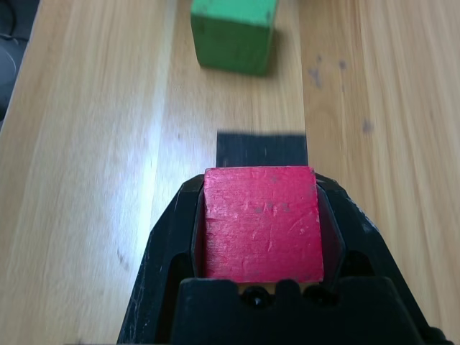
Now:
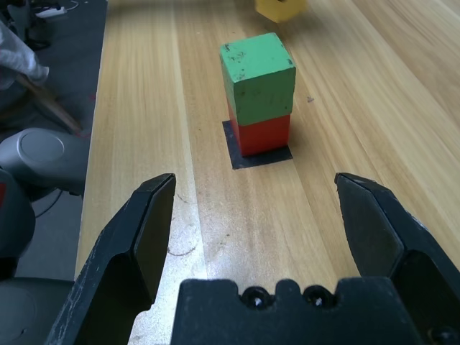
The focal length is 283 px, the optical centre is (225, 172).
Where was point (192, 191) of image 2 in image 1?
[140, 252]
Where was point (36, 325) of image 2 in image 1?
out of view
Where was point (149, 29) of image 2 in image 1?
out of view
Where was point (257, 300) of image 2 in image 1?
on the gripper
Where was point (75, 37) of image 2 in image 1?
out of view
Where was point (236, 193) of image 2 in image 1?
hidden
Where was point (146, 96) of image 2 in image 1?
[110, 48]
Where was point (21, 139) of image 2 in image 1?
out of view
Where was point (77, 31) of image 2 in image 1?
out of view
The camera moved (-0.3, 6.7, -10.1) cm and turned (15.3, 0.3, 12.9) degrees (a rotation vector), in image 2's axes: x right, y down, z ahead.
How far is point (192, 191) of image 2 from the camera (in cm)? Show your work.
Same point in image 1: (140, 252)
Lens distortion: small
Without the rotation = (140, 252) rotated by (-15.3, -0.3, -12.9) degrees = (159, 363)
Shift in y = 363 − 191 = 172 px
Pixels from centre = 363 − 172 = 191 px
Depth = (focal length × move down − pixels from centre × move ahead) ÷ shift = (283 × 6.7 − 191 × (-10.1)) ÷ 172 = (1896.1 − (-1929.1)) ÷ 172 = 3825.2 ÷ 172 = 22.2 cm
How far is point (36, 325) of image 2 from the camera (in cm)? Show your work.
Same point in image 1: out of view, so can't triangulate
Depth by eye ≈ 31.6 cm
